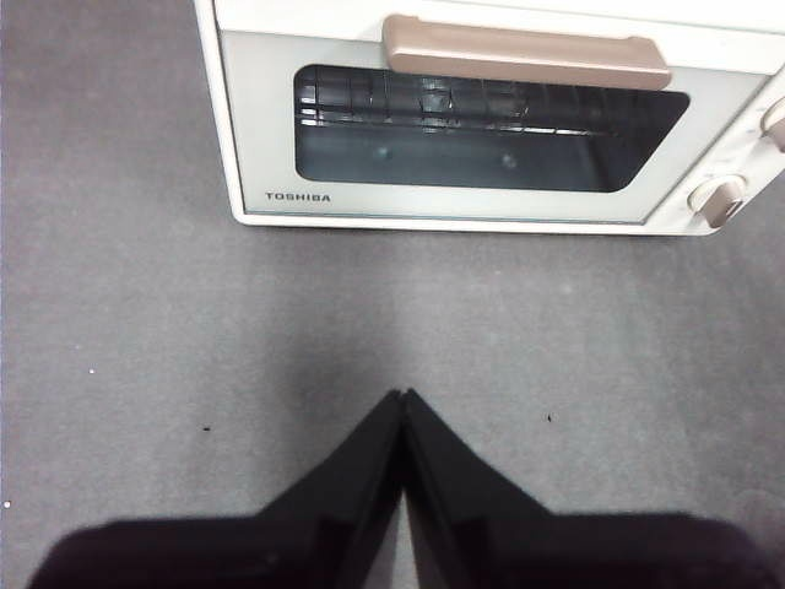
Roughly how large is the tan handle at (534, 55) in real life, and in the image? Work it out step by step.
True size ≈ 13.2 cm
Opposite edges: (384, 42), (666, 68)
Size in the image = sqrt((666 - 384)^2 + (68 - 42)^2) = 283 px
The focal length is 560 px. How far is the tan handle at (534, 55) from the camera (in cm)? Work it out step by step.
Depth = focal length * true size / size in the image = 560 * 13.2 / 283 = 26.1 cm
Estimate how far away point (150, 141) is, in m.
0.43
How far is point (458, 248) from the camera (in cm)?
42.9
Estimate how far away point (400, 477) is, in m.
0.12
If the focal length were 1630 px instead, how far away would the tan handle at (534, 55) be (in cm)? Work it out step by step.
Depth = focal length * true size / size in the image = 1630 * 13.2 / 283 = 76.0 cm
